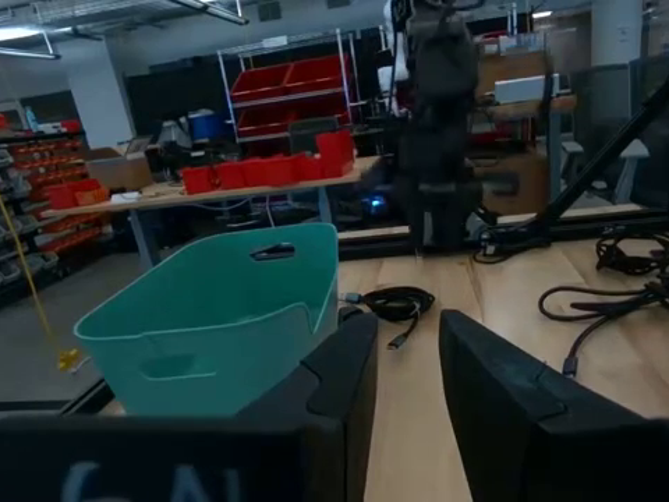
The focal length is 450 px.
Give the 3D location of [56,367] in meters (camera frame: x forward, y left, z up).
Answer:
(2.480, 1.448, -0.611)

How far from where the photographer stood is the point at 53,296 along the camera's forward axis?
3613 mm

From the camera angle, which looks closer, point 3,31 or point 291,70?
point 291,70

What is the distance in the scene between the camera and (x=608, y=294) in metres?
0.491

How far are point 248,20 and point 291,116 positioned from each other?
1174mm

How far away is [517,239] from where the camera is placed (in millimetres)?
703

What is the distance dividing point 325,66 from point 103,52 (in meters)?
2.240

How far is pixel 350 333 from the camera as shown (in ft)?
0.291

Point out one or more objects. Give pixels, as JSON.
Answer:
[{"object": "bin", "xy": [212, 328]}]

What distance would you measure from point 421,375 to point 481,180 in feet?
0.735

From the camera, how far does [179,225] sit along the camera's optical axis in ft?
11.497

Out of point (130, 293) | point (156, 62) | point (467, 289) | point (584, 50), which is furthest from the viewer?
point (156, 62)

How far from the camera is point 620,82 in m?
1.987

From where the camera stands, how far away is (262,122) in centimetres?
363.0

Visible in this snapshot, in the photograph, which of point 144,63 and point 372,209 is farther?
point 144,63

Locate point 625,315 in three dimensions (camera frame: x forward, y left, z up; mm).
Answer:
(447, -307, -69)

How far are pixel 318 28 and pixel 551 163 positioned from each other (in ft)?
8.518

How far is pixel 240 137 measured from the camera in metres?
3.575
